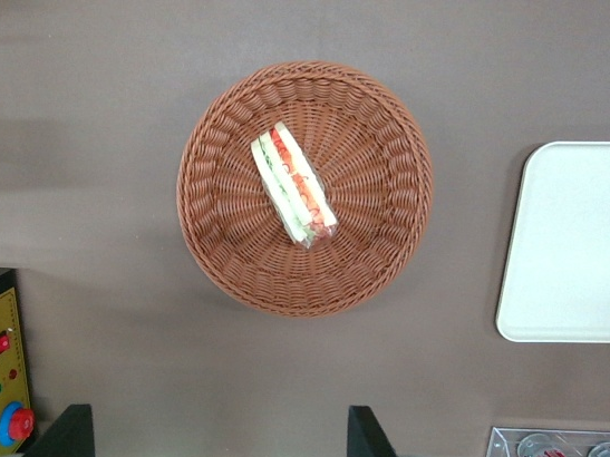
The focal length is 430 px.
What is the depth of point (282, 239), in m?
0.56
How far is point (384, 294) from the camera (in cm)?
58.7
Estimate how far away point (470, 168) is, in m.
0.54
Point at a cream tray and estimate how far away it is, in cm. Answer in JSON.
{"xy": [565, 245], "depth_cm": 55.9}
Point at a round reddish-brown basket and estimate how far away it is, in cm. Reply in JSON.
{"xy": [231, 256], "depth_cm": 55.6}
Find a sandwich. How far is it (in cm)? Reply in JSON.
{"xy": [293, 186], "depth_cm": 45.3}
